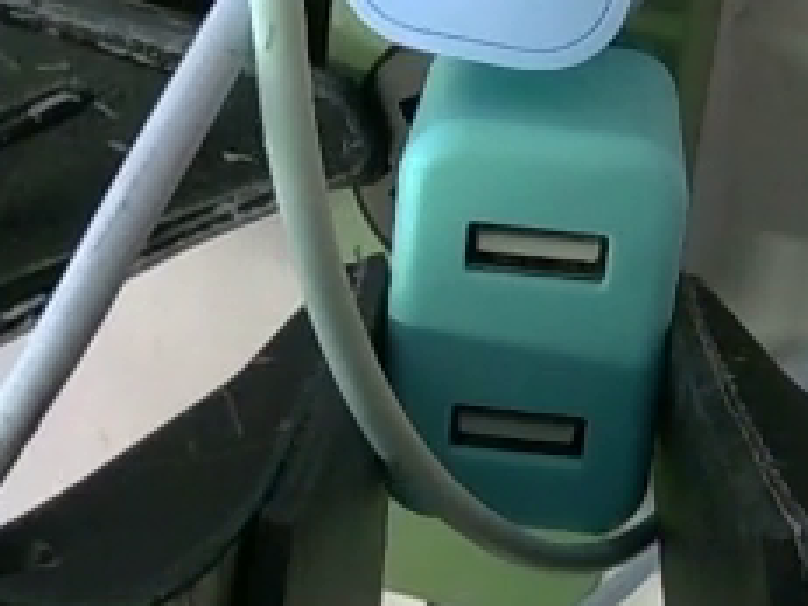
[request] Tell me the actual length of the teal plug at (547, 187). Answer in a sentence.
[reply] It's about 0.043 metres long.
[request] More than 0.05 metres wide: is that true of the teal plug at (547, 187)?
[reply] No.
[request] How far away does the teal plug at (547, 187) sit from the point where this was shot? Tell me briefly.
[reply] Depth: 0.126 metres.
